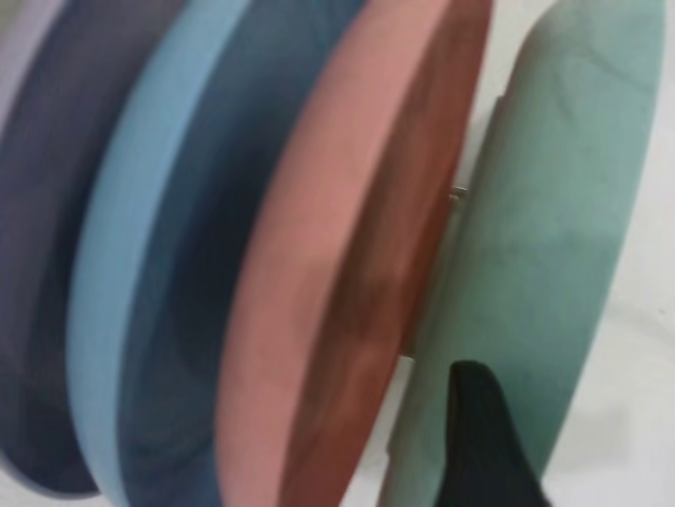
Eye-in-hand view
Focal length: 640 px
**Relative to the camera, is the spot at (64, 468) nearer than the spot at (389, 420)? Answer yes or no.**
yes

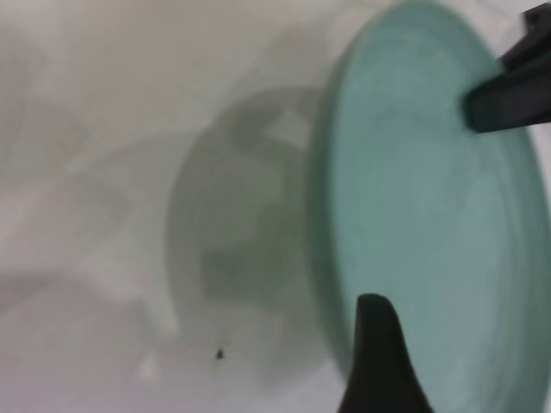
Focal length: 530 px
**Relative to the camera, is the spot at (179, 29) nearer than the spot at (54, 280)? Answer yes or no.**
no

